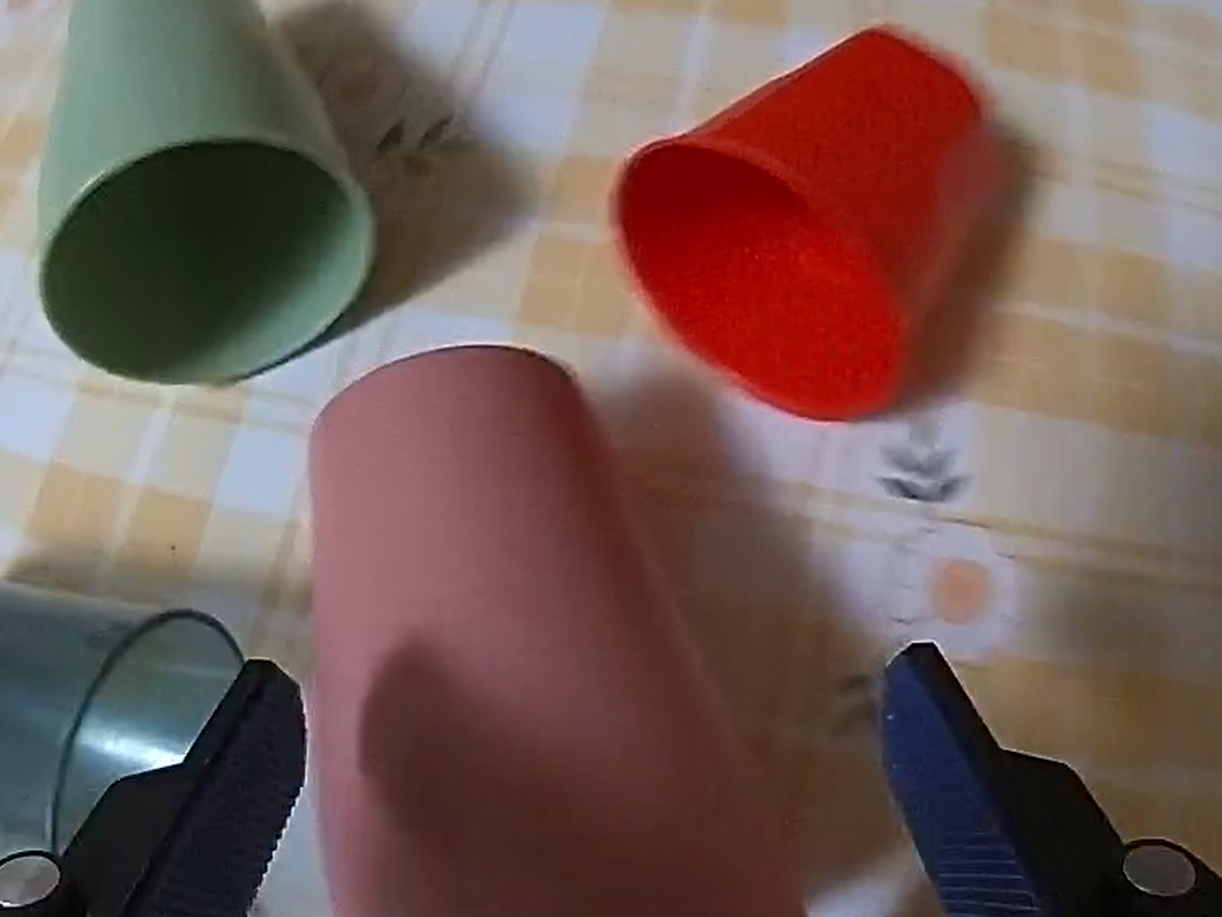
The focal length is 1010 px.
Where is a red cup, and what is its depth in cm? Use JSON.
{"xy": [794, 234], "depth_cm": 21.6}
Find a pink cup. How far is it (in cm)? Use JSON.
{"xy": [550, 822], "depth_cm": 11.8}
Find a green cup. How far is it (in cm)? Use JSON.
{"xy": [208, 228], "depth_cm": 22.7}
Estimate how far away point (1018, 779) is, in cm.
8.5
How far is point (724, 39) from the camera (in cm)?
25.5
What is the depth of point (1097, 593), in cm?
18.9
